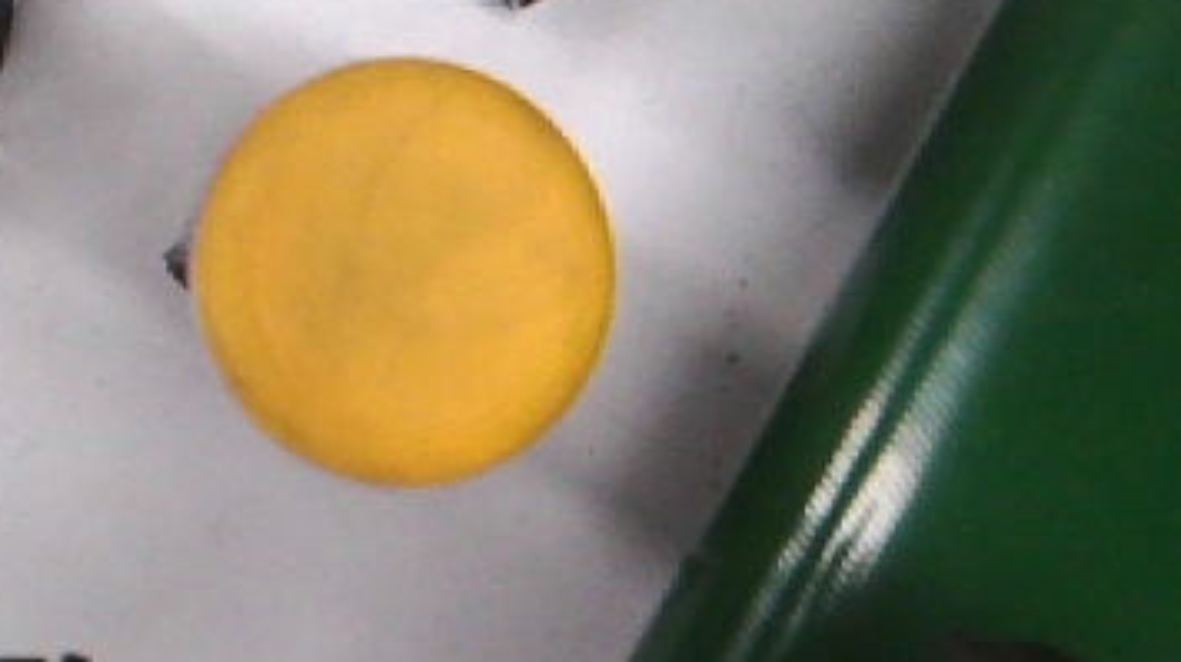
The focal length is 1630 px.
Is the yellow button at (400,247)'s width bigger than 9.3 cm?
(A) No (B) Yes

(A)

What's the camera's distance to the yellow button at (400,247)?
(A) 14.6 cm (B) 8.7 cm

(A)

